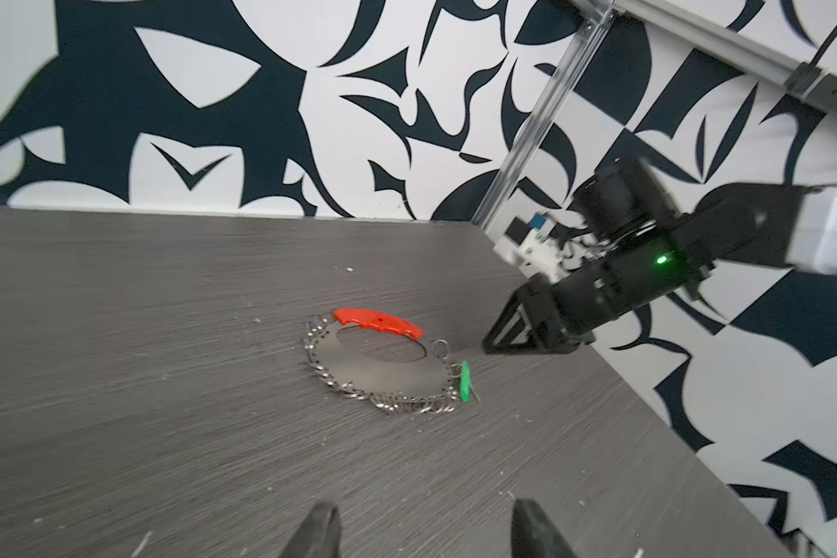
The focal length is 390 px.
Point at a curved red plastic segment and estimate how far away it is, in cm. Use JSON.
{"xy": [379, 321], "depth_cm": 49.3}
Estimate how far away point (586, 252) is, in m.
0.429
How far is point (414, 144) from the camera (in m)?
0.672
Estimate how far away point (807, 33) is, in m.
0.530
